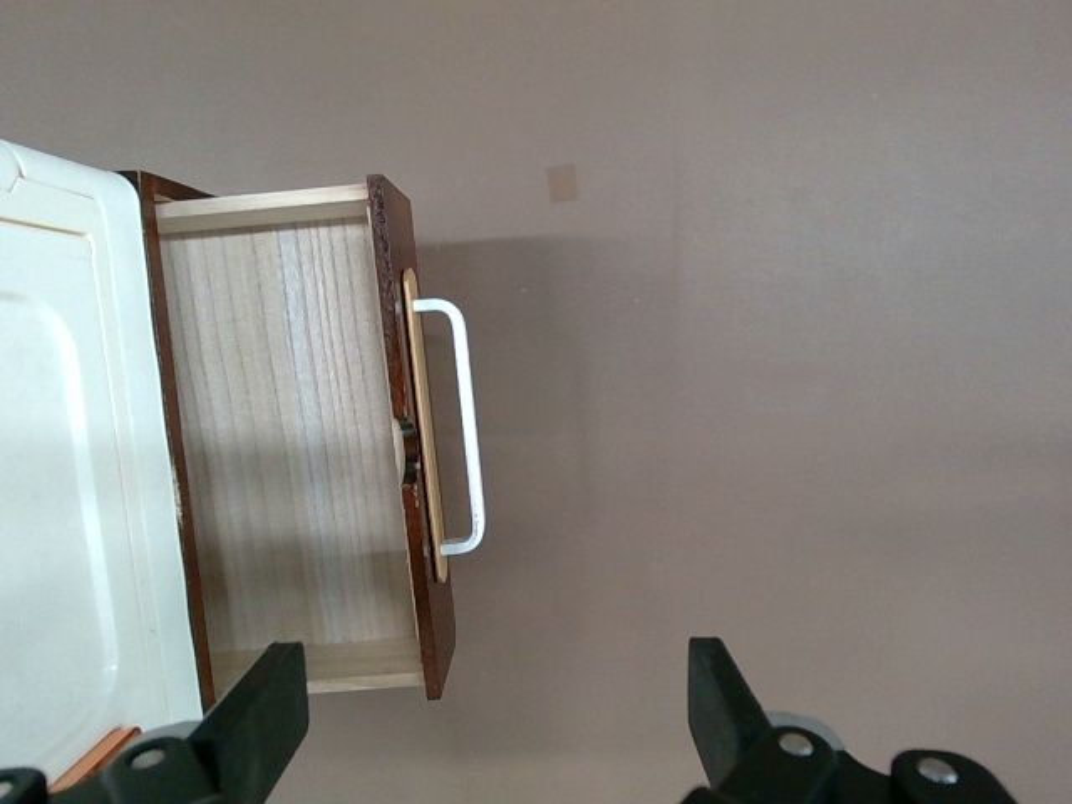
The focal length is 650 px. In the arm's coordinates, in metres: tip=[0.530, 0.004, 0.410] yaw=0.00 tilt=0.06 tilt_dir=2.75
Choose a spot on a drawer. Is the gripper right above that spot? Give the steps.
Drawer: at (283, 434)
Going straight down, the gripper lands at: (549, 405)
Gap right in the picture ≈ -0.171 m
Gap up in the picture ≈ 0.000 m
Picture right, in the arm's axes = (cos(yaw), sin(yaw)) = (cos(0.00), sin(0.00)) = (1.000, 0.000)
Picture up, in the arm's axes = (-sin(yaw), cos(yaw)) = (0.000, 1.000)
Move = gap right × picture right + gap up × picture up = -0.171 × (1.000, 0.000) + 0.000 × (0.000, 1.000) = (-0.171, 0.000) m
Target = tip + move = (0.530, 0.004) + (-0.171, 0.000) = (0.359, 0.004) m
Length of the move = √((-0.171)² + 0.000²) = 0.171 m
Lined up (within 0.02 m)? 0.171 ≥ 0.02, so no
